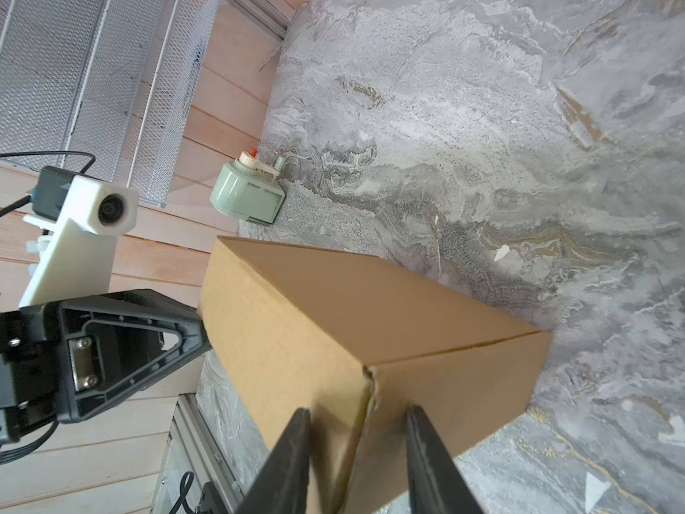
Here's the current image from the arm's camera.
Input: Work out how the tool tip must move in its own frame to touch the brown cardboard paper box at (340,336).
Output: left by 0.4 centimetres, then up by 2.2 centimetres, then forward by 1.2 centimetres
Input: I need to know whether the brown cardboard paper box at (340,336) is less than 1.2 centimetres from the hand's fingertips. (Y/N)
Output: N
